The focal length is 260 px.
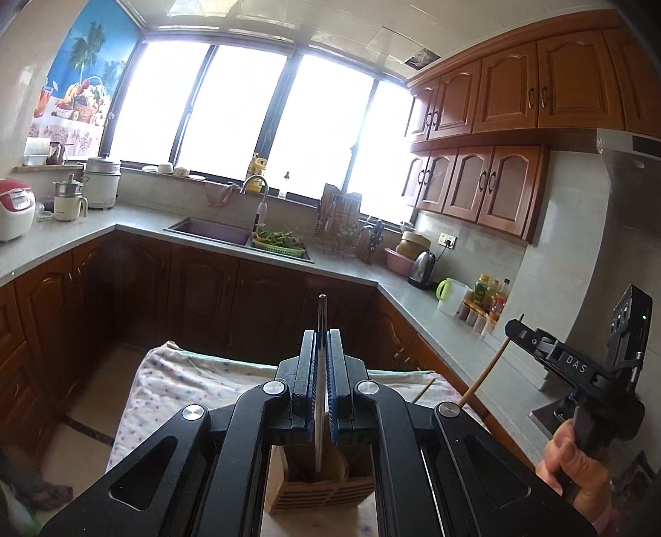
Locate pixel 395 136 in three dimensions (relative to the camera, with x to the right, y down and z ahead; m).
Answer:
(0.527, -1.055, 1.875)

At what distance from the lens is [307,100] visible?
5.512 feet

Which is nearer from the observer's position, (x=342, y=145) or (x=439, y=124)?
(x=439, y=124)

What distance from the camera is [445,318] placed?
3.648 feet

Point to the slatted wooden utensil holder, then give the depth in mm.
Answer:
(318, 488), 220 mm

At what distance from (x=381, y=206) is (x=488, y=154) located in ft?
3.475

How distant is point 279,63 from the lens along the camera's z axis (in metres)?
1.530

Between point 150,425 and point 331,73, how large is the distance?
224.1 centimetres

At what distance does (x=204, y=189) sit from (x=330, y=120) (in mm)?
1046

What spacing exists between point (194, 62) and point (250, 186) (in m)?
1.211

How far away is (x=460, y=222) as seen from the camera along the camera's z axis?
60.04 inches

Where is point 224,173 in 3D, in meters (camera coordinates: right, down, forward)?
(-0.762, -0.696, 1.717)

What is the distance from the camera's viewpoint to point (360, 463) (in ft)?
0.878

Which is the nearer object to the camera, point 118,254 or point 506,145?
point 506,145

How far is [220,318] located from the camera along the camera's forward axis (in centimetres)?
126.5

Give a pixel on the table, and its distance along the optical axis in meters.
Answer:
(168, 387), 0.387 meters

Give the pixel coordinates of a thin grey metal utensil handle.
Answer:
(321, 314)

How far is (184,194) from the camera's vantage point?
1.508 meters

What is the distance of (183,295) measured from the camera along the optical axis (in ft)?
3.859
